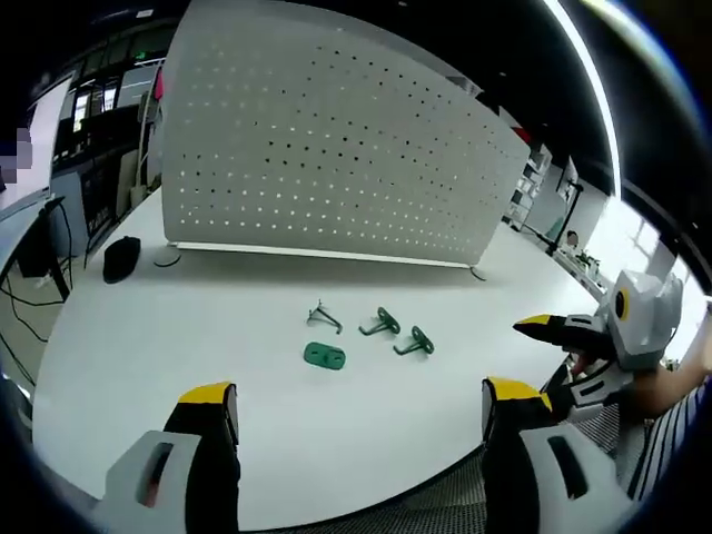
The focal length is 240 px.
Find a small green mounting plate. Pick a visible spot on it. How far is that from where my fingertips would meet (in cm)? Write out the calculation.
Where the fingertips would meet: pixel (353, 365), depth ≈ 12.4 cm
Small green mounting plate: pixel (319, 355), depth ≈ 24.0 cm
Ahead = object depth - fingertip depth = 24.0 - 12.4 = 11.6 cm
Right of the fingertips ≈ -3.8 cm
Down from the fingertips ≈ 3.6 cm
Straight-line distance = √(ahead² + right² + down²) = √(11.6² + (-3.8)² + 3.6²) = 12.7 cm
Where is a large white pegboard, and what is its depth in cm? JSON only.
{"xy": [313, 138], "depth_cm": 28.9}
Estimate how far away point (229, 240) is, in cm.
33.9
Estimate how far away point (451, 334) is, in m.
0.341
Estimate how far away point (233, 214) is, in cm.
31.5
